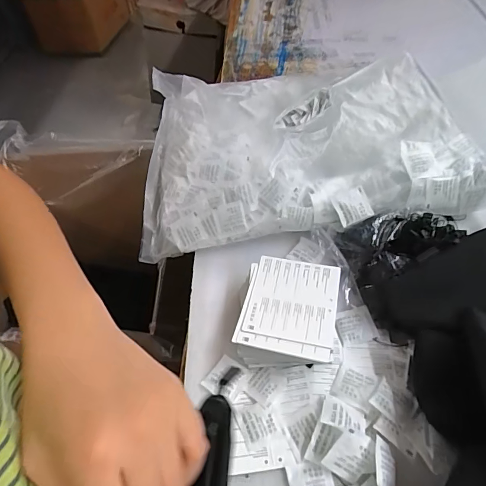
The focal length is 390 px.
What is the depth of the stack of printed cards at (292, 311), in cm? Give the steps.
Edge pixels: (283, 258), (283, 365)
Physical span ~ 11.6 cm
Span in pixels = 365 - 258 = 107 px
Distance from the camera = focal length * physical span / span in pixels = 390 * 11.6 / 107 = 42.3 cm
